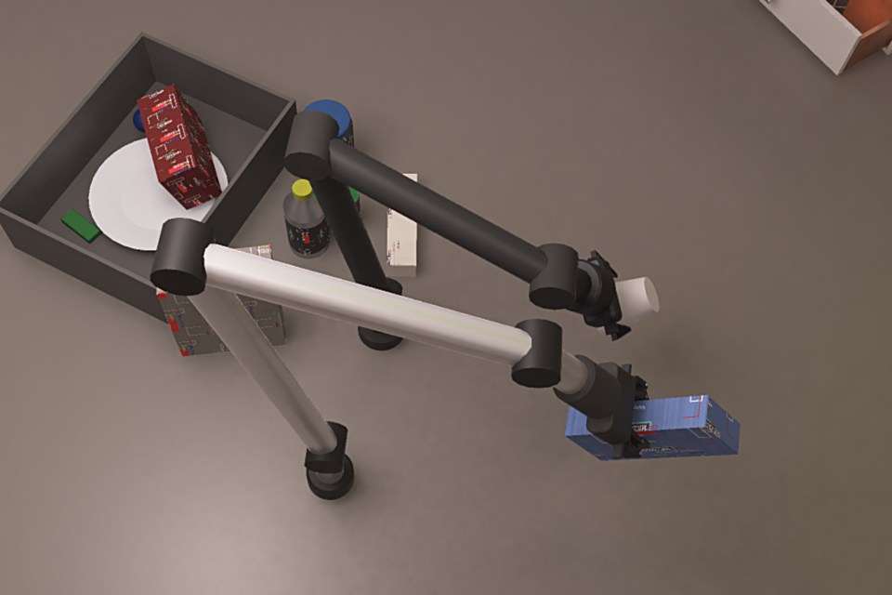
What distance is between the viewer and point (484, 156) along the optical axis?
6.116ft

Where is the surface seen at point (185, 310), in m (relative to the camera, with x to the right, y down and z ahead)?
(-0.373, 0.019, 1.534)

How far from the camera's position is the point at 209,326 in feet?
5.206

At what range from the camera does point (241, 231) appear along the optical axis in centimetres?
177.1

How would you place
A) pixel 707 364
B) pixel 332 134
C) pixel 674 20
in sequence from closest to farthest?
pixel 332 134 → pixel 707 364 → pixel 674 20

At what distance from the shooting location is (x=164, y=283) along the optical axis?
3.345ft

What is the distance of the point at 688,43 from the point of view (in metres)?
2.007

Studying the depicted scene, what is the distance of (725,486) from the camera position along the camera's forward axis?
159.9 cm

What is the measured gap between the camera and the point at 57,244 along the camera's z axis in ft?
5.342

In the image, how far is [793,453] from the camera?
162.9cm

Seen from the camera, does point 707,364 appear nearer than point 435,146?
Yes

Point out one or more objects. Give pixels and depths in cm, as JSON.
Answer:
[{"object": "box", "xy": [667, 429], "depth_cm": 124.8}, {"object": "block", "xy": [81, 226], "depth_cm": 174.4}]

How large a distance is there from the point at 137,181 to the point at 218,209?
22.3cm

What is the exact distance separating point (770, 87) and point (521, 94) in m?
0.460

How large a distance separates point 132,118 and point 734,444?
1.174 m

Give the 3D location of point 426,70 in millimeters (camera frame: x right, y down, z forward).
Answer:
(-36, -413, 1949)

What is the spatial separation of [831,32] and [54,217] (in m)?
1.393

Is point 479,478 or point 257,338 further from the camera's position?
point 479,478
